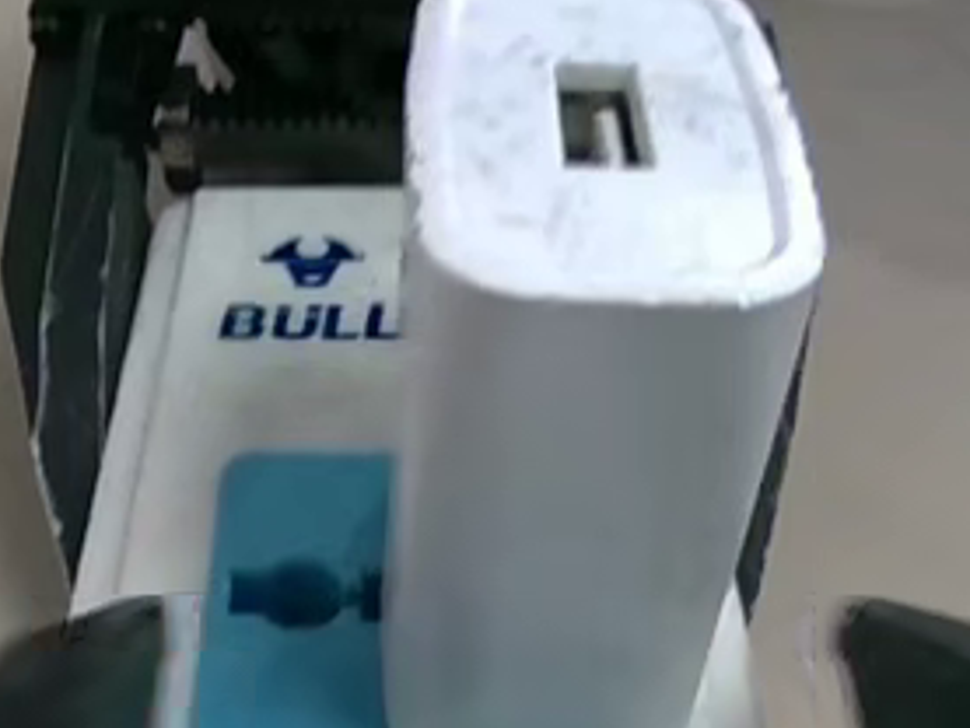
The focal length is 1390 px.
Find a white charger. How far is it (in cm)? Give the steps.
Location: (614, 208)
Opposite edges: (410, 375), (784, 390)
Apparent size = √((784 - 410)² + (390 - 375)²) = 374 px
Real size ≈ 2.1 cm
Distance = focal length × real size / apparent size = 1390 × 2.1 / 374 = 7.8 cm
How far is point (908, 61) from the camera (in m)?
0.245
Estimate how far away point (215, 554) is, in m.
0.116
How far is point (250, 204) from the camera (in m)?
0.152
